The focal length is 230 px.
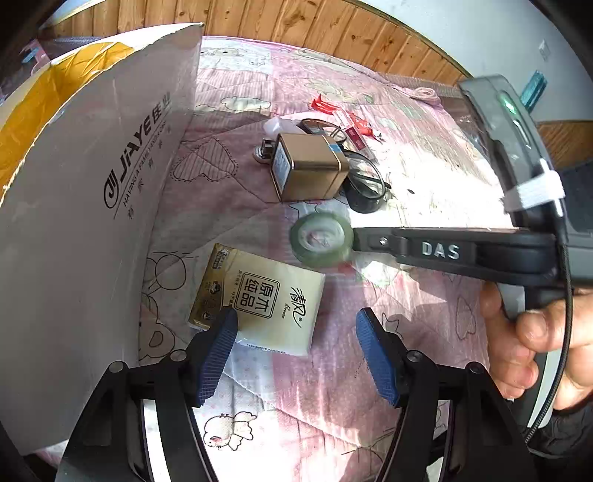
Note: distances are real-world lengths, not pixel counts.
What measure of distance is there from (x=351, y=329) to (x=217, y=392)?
10.4cm

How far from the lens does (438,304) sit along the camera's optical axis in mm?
198

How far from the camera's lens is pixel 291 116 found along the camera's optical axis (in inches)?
10.52

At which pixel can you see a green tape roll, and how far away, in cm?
[322, 241], 17.2 cm

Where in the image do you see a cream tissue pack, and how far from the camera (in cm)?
(259, 300), 12.8 cm

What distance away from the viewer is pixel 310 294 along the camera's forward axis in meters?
0.138

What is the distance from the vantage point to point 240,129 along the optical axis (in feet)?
0.749

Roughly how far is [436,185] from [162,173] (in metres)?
0.368

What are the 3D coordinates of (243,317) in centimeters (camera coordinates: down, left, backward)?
(3.7, 3.0, -12.3)

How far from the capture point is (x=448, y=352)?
0.577ft

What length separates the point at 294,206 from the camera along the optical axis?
19.7 cm

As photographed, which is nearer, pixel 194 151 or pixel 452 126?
pixel 194 151

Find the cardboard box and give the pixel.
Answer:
(92, 185)

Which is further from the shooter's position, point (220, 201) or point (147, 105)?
point (220, 201)

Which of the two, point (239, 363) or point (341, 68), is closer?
point (239, 363)

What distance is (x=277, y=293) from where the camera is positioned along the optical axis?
5.22 inches

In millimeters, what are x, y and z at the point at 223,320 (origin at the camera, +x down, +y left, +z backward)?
(32, 34, -98)

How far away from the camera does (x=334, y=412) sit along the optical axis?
0.420ft

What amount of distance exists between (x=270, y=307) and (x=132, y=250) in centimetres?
9.1

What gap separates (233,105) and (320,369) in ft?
1.019
